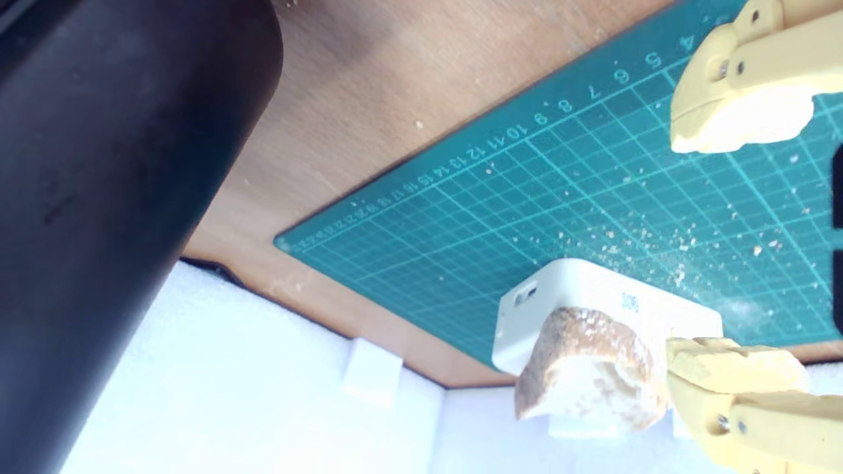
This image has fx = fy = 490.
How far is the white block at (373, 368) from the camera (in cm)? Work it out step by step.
True size ~ 6.6 cm
Edge pixels: (365, 401), (379, 347)
Size in the image = sqrt((379 - 365)**2 + (401 - 347)**2) = 56 px
Depth = focal length * true size / size in the image = 490 * 6.6 / 56 = 57.8 cm
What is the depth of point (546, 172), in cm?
28.3
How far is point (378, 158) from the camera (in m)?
0.315
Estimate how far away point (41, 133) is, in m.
0.119
